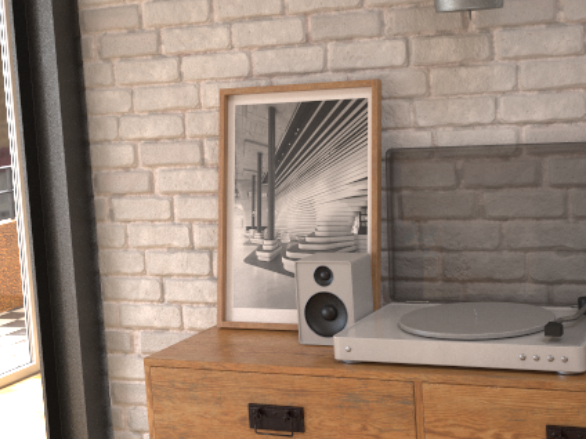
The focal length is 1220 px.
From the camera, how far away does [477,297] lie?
9.19ft

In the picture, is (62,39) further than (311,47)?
Yes

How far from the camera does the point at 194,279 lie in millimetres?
3146

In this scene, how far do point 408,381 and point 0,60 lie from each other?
14.7ft

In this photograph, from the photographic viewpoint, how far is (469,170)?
2794mm

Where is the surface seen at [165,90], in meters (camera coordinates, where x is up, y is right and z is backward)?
(0.33, -0.33, -3.10)

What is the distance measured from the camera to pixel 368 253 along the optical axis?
2765 mm

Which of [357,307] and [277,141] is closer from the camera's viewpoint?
[357,307]

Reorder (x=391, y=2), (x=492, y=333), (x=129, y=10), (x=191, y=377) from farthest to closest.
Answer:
(x=129, y=10)
(x=391, y=2)
(x=191, y=377)
(x=492, y=333)

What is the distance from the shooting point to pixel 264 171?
2.94 meters

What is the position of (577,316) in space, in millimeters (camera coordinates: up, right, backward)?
(-193, 564, -2482)

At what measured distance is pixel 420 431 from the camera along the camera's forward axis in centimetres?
245

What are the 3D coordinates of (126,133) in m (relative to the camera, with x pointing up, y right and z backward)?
(0.23, -0.43, -3.17)

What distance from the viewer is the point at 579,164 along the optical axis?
2691 mm

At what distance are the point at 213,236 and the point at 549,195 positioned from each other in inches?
33.8

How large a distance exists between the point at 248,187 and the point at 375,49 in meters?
0.45

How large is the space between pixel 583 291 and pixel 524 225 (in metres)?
0.19

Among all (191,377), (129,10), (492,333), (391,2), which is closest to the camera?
(492,333)

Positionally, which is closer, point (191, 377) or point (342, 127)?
point (191, 377)

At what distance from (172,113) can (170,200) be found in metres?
0.22

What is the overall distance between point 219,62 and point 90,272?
26.7 inches

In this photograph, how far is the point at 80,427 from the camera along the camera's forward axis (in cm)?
331

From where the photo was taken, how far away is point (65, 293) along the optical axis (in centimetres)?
327
